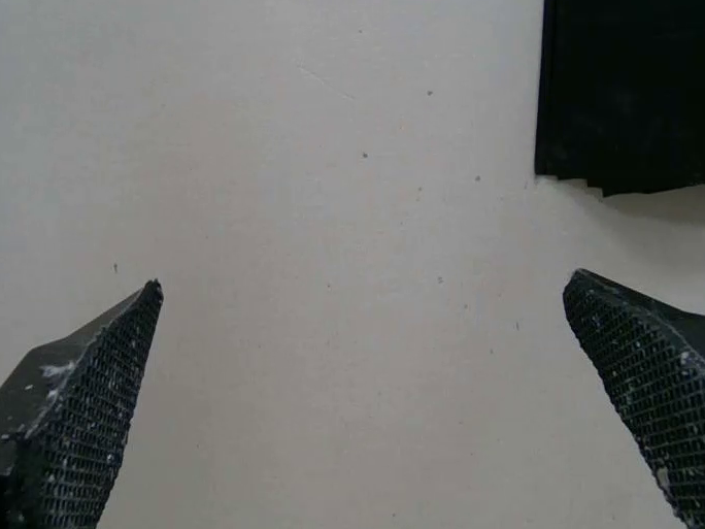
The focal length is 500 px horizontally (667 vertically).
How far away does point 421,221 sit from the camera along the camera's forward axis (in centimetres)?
48.9

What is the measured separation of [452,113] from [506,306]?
5.93 inches

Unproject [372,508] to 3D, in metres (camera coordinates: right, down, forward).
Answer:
(0.021, 0.195, 0.539)

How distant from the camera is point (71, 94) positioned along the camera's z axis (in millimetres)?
476

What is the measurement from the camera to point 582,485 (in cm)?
53.0

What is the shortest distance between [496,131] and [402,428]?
240 mm

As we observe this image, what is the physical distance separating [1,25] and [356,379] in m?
0.443

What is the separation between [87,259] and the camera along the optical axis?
50.3 centimetres

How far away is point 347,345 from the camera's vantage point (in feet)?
1.677

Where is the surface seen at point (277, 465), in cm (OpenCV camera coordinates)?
(-8.0, 16.1, 53.4)

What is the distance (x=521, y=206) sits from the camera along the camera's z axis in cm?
48.4

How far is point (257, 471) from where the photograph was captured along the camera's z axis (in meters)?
0.535

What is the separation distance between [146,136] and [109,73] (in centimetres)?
5.7

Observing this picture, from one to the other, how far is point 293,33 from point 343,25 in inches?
1.86

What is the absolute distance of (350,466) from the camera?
1.746ft

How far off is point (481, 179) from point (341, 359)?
0.191 meters

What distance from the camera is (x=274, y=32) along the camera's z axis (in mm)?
462

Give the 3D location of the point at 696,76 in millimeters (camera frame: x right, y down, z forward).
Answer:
(286, -118, 429)
